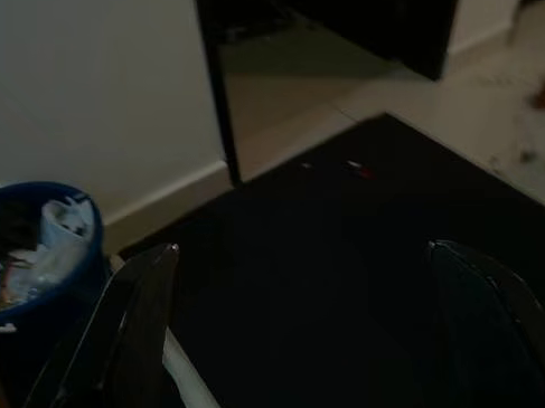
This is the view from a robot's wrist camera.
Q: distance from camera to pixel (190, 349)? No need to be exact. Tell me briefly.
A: Along the camera's viewing axis, pixel (190, 349) is 893 millimeters out.
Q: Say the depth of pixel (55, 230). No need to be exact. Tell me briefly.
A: Measured from the camera, pixel (55, 230) is 780 millimeters away.
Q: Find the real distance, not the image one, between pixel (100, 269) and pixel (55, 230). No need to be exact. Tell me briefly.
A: The real-world distance between pixel (100, 269) and pixel (55, 230) is approximately 102 millimeters.
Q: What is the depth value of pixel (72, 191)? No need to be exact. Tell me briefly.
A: The distance between the lens and pixel (72, 191) is 831 millimeters.
